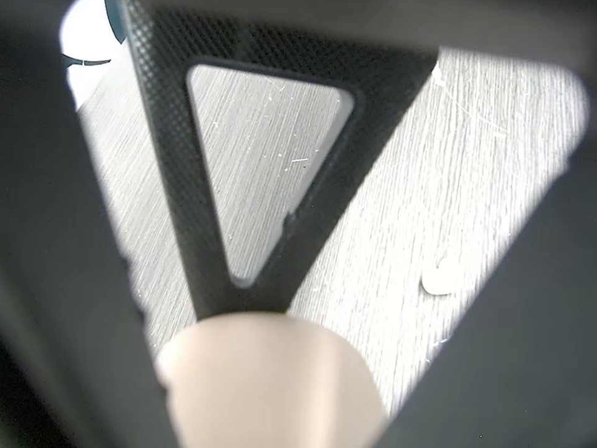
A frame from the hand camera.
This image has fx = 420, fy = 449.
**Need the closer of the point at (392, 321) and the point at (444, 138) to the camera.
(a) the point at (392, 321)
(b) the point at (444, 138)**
a

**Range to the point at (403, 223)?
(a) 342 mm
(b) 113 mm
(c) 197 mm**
a

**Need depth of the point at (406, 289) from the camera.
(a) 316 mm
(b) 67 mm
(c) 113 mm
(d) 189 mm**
a

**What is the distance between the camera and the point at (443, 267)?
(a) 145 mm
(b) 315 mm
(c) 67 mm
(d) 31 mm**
b

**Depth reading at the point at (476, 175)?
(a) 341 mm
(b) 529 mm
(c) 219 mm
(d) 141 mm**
a

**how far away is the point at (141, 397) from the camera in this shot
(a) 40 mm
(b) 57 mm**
a

